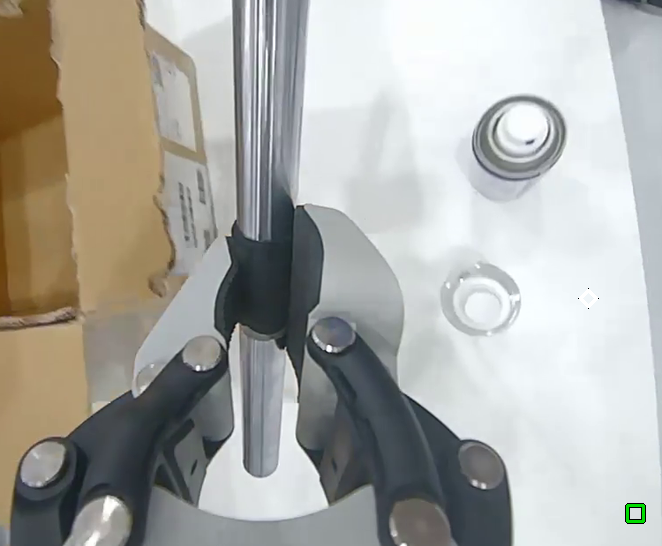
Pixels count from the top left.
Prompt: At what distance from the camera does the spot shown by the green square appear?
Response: About 30.5 cm

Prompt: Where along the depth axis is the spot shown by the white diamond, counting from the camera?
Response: About 30.4 cm

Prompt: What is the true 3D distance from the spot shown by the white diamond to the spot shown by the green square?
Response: About 14.1 cm

